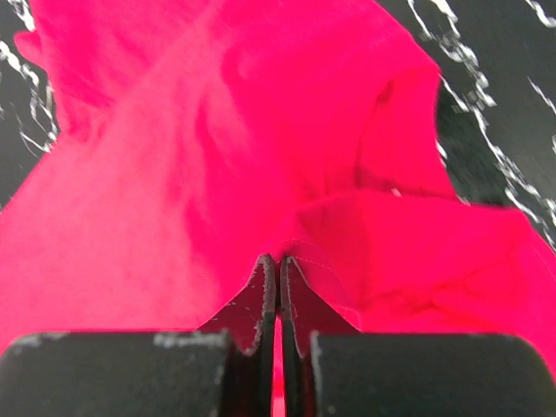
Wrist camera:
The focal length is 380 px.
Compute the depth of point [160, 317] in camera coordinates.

That's 27.9 centimetres.

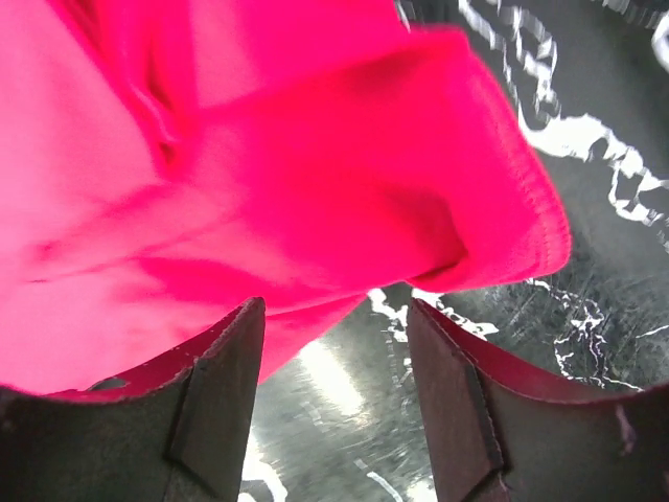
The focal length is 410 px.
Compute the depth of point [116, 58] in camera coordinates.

That's 16.1 centimetres.

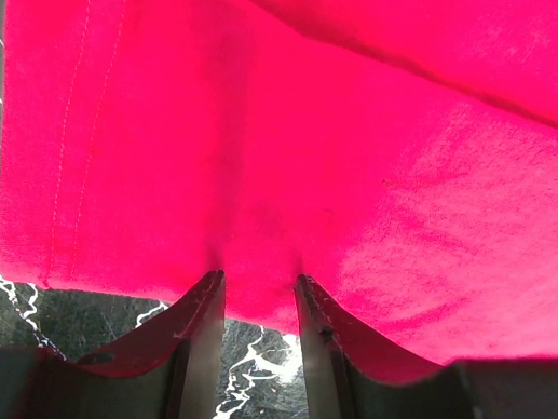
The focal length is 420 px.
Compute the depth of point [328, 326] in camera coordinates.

That's 9.2 centimetres.

